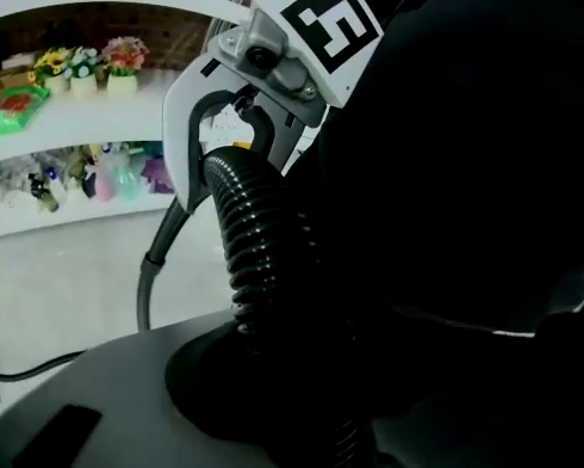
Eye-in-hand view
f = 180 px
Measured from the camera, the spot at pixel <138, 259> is 78.4 centimeters away.
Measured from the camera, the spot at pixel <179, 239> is 94.2 centimeters away.
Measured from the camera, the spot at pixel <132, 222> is 82.4 centimeters away.
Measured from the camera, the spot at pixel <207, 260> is 98.0 centimeters away.
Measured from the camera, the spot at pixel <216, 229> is 108.2 centimeters away.
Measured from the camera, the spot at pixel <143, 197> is 75.5 centimeters away.
